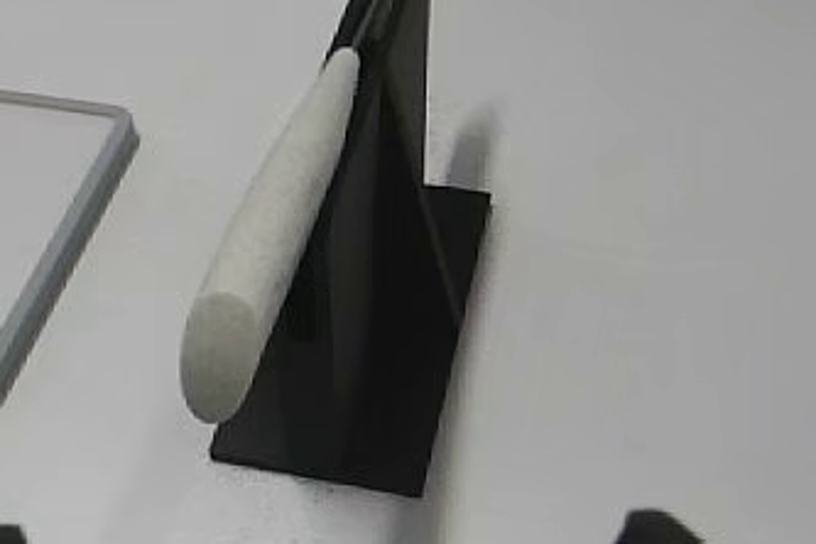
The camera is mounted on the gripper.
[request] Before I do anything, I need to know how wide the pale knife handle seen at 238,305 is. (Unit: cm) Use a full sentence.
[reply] A gripper closing on the pale knife handle seen at 238,305 needs an opening of about 1.8 cm.
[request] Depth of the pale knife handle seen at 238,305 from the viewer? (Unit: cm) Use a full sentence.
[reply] The distance between the lens and the pale knife handle seen at 238,305 is 27.9 cm.
